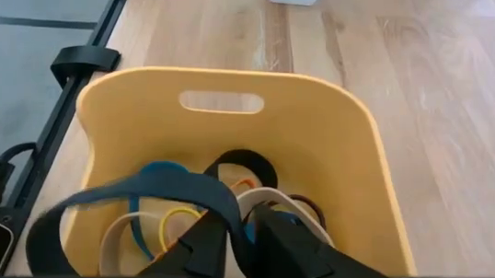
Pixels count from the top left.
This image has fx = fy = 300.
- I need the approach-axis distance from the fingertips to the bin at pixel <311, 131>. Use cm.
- approximately 7.0 centimeters
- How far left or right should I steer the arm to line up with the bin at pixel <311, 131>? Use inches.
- right 1.9 inches
